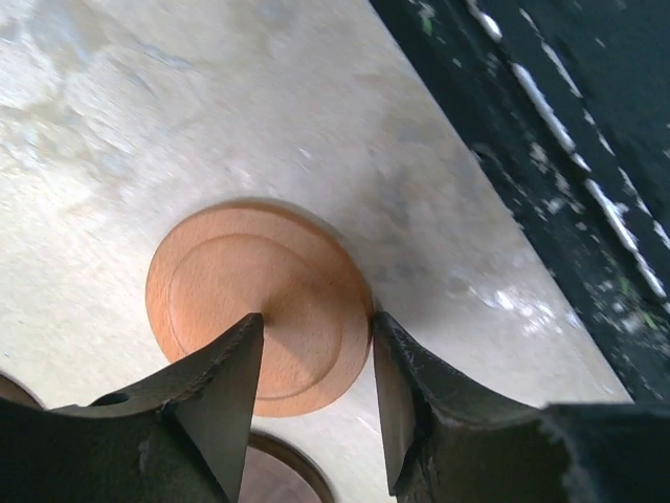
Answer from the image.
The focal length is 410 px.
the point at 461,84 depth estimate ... 11.8 cm
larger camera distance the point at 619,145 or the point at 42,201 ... The point at 42,201
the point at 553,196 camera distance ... 12.5 cm
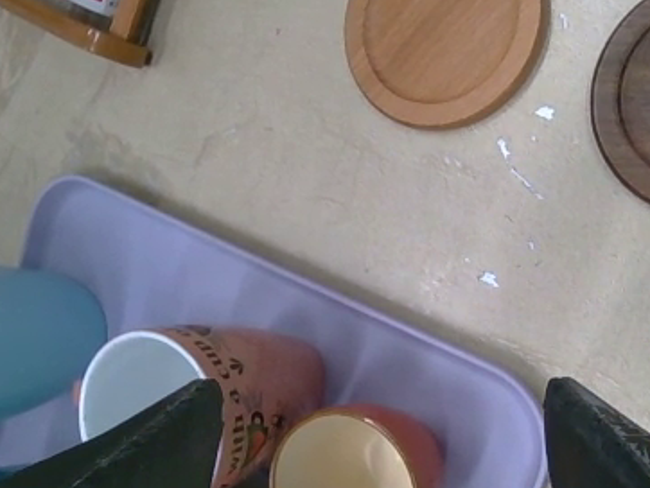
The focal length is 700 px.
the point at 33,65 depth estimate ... 43.0 cm
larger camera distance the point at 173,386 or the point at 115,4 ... The point at 115,4
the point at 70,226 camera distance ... 40.9 cm
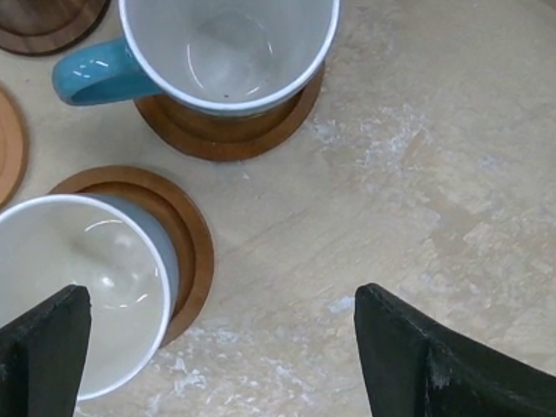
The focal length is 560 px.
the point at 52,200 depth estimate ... 20.7 cm
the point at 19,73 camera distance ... 31.0 cm
